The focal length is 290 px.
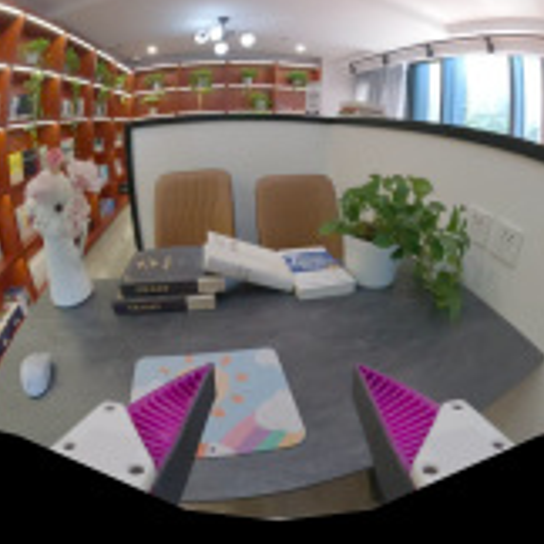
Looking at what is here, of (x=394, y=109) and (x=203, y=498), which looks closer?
(x=203, y=498)

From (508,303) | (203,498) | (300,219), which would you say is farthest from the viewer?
(300,219)

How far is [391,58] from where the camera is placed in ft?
9.09

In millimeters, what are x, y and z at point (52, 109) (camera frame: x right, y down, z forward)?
(-1893, -1333, 1628)

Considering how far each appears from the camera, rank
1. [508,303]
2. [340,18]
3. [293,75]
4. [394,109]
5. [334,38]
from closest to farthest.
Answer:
[508,303] < [340,18] < [334,38] < [394,109] < [293,75]

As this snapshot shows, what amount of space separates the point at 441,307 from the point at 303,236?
0.79 meters

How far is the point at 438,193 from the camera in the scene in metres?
0.78

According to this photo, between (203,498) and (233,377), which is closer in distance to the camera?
(203,498)

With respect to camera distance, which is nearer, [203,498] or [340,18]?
[203,498]

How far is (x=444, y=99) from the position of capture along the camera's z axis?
2.40 m

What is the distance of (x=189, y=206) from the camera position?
143.4cm

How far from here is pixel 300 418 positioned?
0.39m

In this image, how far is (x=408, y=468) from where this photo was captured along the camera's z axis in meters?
0.07

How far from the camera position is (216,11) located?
189.9 centimetres

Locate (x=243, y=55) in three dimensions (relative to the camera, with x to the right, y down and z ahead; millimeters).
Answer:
(-465, -3299, 3587)

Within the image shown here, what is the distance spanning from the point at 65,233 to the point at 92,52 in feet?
10.18

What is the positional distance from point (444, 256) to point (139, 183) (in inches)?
58.60

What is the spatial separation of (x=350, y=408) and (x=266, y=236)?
952mm

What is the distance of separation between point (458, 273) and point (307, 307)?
0.38 metres

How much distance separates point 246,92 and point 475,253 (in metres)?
4.38

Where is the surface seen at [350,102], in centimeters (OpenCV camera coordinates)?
(38.7, -83.0, 123.5)

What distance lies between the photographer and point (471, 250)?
0.67 metres

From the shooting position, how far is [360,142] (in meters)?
1.19
